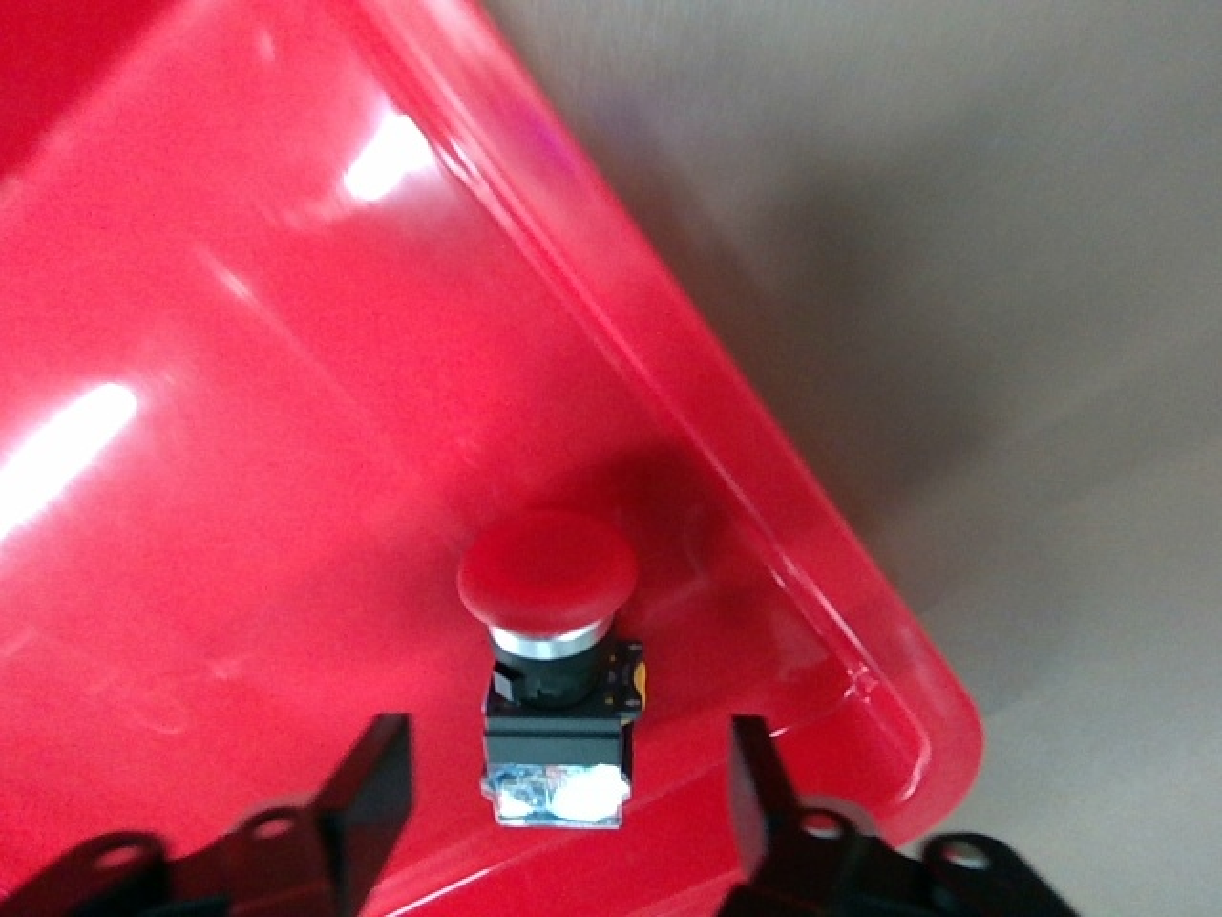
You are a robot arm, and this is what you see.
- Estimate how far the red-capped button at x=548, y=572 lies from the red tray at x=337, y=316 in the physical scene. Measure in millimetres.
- 71 mm
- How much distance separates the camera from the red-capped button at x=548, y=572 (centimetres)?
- 15.9 cm
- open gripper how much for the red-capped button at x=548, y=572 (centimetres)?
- 3.9 cm
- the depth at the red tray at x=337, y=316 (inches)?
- 6.2 in
